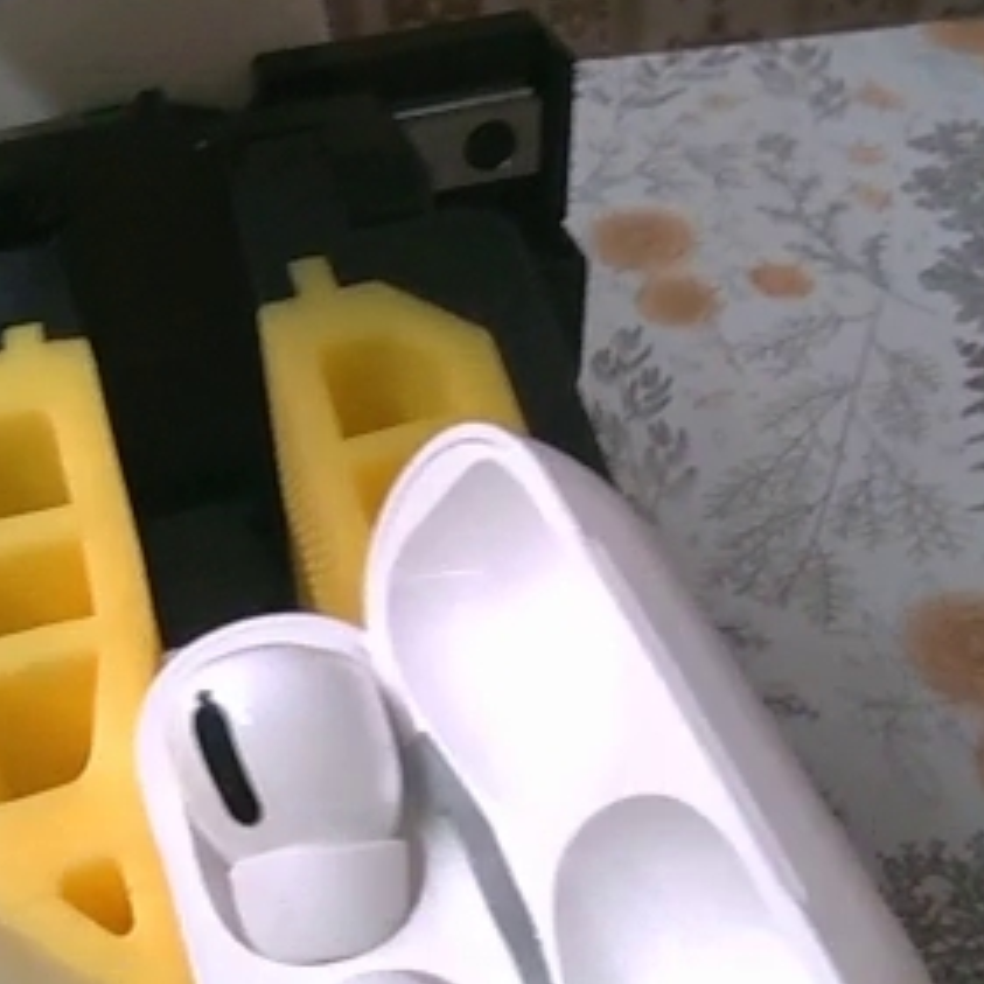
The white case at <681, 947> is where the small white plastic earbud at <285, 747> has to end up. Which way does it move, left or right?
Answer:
Right
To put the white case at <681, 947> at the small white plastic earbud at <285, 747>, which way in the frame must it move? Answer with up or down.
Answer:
Up
